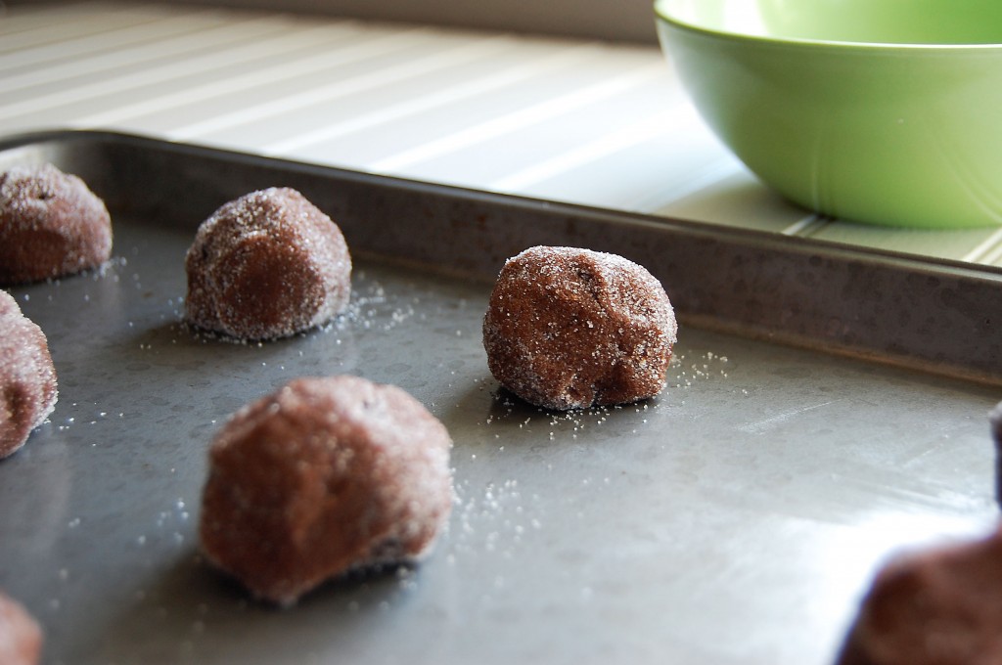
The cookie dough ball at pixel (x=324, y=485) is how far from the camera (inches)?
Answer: 10.5 in
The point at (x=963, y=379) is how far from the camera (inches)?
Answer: 13.2 in
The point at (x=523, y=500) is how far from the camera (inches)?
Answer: 11.8 in
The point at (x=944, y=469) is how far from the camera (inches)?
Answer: 11.9 in
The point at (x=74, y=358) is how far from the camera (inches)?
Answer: 14.2 in
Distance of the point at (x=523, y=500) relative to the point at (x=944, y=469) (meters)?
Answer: 0.073 m
